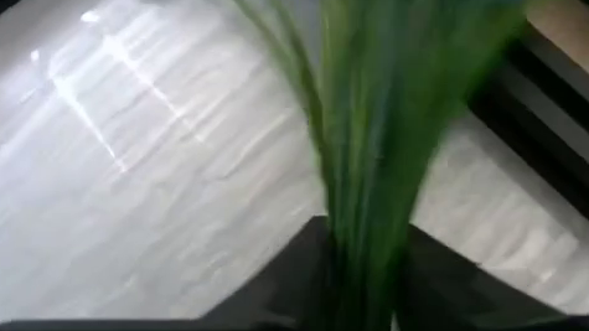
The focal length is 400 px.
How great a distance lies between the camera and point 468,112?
113mm

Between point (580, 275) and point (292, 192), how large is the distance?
86mm

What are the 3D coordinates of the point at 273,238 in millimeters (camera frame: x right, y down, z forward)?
(-6, 21, 116)

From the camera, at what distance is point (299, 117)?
0.401 ft

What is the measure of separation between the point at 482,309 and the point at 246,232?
7.2 cm

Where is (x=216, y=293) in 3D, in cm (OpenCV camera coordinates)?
(-2.2, 3.6, 11.4)

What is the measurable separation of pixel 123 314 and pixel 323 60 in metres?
0.091

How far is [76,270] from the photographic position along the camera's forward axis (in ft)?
0.389

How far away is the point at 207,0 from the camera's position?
13.3 cm

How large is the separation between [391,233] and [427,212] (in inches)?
0.95

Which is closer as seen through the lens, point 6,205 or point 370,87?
point 370,87

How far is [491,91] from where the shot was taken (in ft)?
0.352

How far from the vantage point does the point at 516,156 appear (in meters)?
0.115

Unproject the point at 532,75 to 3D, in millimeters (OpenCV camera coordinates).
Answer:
(65, -25, 105)

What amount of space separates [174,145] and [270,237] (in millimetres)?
40

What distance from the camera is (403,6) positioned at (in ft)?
0.301

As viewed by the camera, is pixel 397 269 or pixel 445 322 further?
pixel 397 269

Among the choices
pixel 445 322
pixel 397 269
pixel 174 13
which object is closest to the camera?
pixel 445 322

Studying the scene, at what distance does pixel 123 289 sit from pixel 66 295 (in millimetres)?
16

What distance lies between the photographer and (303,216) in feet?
0.383

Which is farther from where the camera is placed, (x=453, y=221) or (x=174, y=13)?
(x=174, y=13)

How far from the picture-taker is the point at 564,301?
10.6 cm

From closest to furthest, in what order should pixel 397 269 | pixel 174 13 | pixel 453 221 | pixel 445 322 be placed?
1. pixel 445 322
2. pixel 397 269
3. pixel 453 221
4. pixel 174 13
